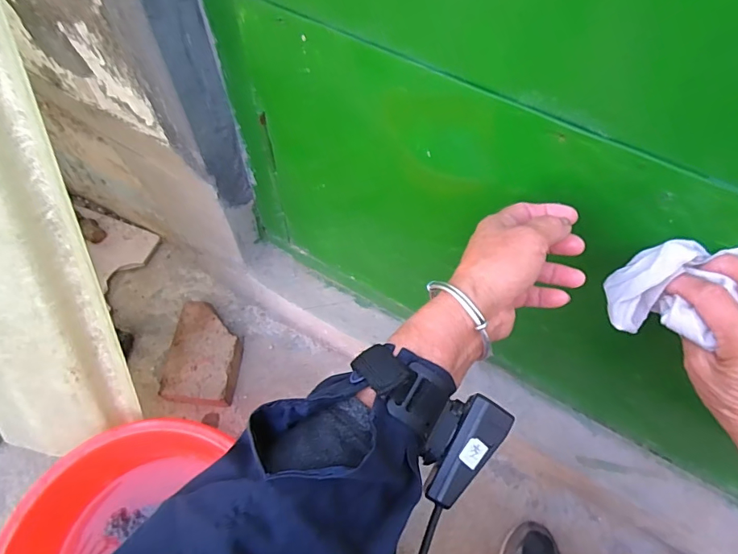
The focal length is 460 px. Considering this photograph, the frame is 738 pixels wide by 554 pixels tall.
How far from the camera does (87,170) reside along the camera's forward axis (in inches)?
31.37

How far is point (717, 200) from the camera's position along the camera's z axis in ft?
1.032

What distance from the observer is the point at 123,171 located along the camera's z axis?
0.717 m

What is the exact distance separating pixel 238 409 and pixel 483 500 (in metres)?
0.410

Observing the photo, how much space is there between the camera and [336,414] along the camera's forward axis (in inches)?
10.11

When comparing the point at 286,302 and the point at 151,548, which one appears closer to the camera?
the point at 151,548

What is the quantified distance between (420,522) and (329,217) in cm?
46.1

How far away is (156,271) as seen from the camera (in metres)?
0.873

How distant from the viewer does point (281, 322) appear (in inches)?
32.54

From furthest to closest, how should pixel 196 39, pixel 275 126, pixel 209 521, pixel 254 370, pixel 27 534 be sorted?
1. pixel 254 370
2. pixel 27 534
3. pixel 275 126
4. pixel 196 39
5. pixel 209 521

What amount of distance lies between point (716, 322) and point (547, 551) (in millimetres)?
457

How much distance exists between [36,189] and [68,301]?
14.3 centimetres

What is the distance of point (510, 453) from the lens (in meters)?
0.719

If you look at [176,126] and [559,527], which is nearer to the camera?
[176,126]

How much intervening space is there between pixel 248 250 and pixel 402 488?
0.573m

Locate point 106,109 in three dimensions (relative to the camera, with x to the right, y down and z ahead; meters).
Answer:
(-0.336, -0.215, 0.590)

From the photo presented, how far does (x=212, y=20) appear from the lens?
446mm

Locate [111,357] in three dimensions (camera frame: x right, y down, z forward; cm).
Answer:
(-32.8, 10.2, 58.7)

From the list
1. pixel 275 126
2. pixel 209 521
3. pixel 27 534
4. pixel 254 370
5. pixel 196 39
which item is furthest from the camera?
pixel 254 370

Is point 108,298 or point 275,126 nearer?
point 275,126

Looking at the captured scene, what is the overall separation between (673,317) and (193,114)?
1.606ft

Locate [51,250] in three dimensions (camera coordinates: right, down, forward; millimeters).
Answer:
(-308, -26, 447)

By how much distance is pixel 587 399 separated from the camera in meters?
0.659
